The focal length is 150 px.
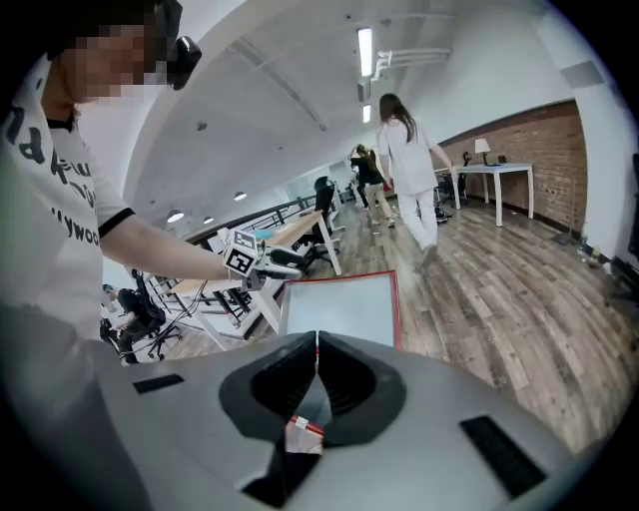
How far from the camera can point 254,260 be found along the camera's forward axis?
0.313m

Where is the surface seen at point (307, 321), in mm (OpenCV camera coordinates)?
(-38, 205, 457)

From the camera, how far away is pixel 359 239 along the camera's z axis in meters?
2.579

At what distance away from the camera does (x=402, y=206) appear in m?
1.316

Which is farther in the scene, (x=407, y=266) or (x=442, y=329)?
(x=407, y=266)

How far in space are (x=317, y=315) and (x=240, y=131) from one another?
4648mm

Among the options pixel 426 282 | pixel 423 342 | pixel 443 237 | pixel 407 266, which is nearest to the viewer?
pixel 423 342

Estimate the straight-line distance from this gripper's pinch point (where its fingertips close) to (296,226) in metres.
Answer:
0.895

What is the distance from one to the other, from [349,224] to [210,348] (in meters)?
3.697

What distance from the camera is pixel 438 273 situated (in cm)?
111.4

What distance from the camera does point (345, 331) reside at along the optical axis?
39.1 cm

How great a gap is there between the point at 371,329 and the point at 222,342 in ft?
3.678

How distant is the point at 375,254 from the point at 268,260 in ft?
5.721

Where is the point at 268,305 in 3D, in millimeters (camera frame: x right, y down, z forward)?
(-195, 187, 549)

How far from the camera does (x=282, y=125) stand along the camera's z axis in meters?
3.467

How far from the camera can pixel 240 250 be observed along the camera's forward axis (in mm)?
296

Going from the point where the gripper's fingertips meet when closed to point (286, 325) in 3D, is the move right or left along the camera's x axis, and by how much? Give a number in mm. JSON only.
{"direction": "left", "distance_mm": 105}

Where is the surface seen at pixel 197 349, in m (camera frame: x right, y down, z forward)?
(-1.367, 1.039, 1.258)

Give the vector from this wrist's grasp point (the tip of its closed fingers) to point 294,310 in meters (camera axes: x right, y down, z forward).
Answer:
(-0.077, 0.128, 0.383)

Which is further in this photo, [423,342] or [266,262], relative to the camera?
[423,342]

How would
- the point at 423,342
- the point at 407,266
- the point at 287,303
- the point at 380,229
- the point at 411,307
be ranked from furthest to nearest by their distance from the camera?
the point at 380,229 → the point at 407,266 → the point at 411,307 → the point at 423,342 → the point at 287,303

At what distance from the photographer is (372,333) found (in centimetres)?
35.5

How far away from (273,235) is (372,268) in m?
1.138

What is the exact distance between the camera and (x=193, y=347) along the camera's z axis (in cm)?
130.1

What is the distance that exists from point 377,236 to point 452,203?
2.068m

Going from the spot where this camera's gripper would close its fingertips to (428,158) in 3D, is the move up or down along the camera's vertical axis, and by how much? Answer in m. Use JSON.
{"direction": "up", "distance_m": 0.904}
